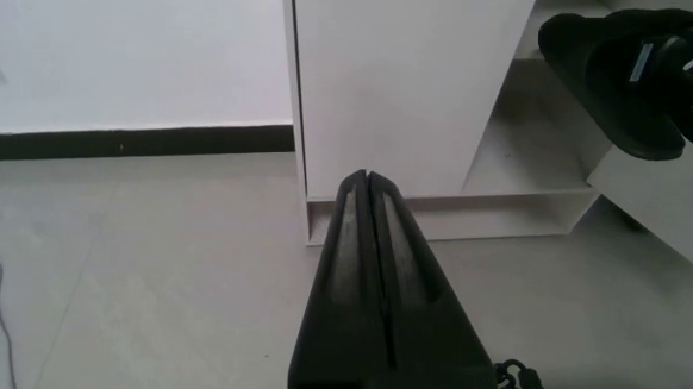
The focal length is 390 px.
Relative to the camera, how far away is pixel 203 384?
0.609 m

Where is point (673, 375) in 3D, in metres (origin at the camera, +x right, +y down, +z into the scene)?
(0.562, 0.312, 0.670)

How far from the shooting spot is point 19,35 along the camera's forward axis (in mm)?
685

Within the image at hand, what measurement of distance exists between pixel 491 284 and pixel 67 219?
2.873ft

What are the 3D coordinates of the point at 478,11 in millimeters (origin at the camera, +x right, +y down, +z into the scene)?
(149, -209, 447)

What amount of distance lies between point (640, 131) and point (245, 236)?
0.656 meters

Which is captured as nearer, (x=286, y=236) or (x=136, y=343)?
(x=136, y=343)

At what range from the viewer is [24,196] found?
81.0 cm

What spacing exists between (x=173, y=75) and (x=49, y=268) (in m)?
0.445

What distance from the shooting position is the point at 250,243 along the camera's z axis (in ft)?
2.555

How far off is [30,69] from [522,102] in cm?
100.1

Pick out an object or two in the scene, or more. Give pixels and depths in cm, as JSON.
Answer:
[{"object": "slippers", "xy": [623, 79], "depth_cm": 41.8}]

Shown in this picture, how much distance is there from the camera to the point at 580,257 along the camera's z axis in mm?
816

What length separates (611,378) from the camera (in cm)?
66.0

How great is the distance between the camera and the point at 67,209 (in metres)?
0.797

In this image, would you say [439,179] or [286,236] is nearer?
[439,179]

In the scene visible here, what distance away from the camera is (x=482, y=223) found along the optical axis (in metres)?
0.836

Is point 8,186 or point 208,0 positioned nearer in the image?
point 208,0
